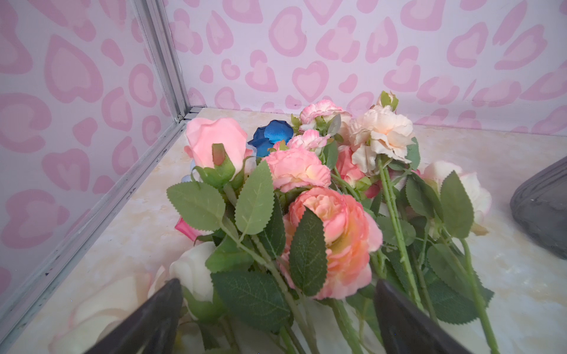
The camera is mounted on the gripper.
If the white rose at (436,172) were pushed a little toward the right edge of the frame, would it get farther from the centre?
Yes
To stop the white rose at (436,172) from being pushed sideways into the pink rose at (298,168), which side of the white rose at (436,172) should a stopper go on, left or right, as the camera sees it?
Left
